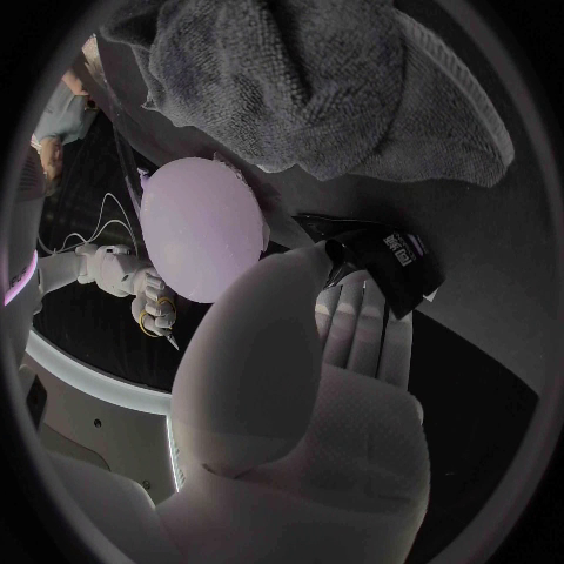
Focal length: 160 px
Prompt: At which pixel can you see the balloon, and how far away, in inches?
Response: (200, 229), 6 inches

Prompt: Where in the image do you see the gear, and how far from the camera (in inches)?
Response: no gear in this image

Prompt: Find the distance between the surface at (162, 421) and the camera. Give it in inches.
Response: 40

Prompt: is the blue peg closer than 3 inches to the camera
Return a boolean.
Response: not in the image

